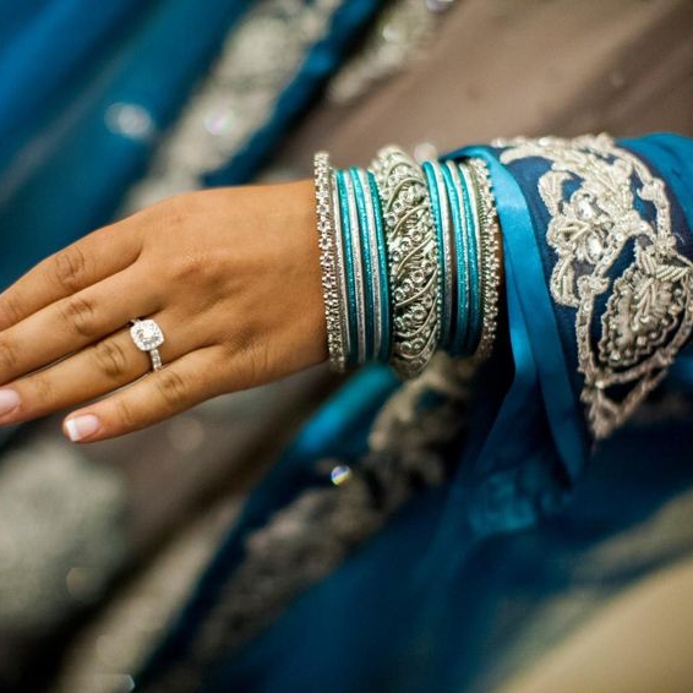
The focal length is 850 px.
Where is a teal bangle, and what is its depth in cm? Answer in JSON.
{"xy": [364, 261], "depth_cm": 26.5}
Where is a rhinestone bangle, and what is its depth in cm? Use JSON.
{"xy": [328, 260], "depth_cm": 26.5}
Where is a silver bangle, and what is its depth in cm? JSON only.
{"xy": [408, 258], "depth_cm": 26.6}
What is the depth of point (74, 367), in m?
0.264
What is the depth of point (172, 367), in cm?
26.7
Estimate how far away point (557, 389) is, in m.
0.283
